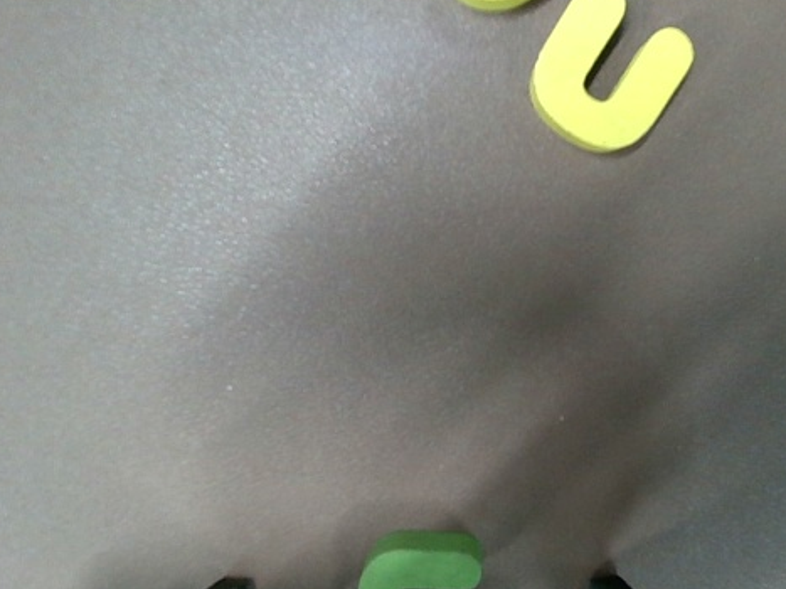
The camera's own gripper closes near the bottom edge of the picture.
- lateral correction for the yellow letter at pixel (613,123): right
